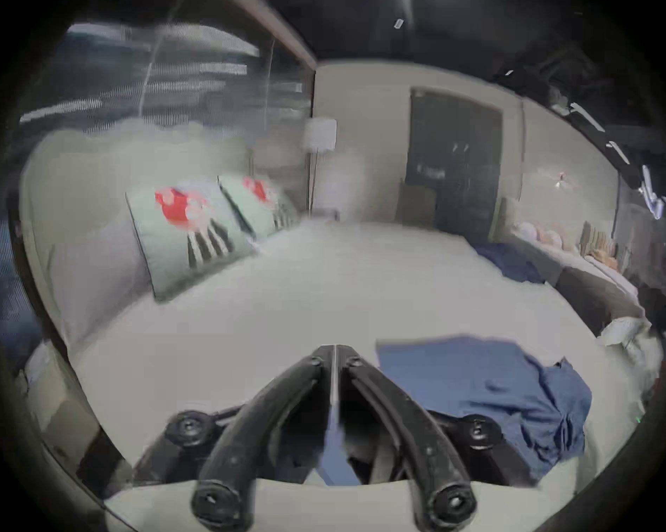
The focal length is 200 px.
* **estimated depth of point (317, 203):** 289.2 centimeters.
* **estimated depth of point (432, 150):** 224.9 centimeters.
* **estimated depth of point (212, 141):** 93.1 centimeters.
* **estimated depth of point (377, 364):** 32.1 centimeters.
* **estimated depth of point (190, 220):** 52.3 centimeters.
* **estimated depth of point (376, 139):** 235.9 centimeters.
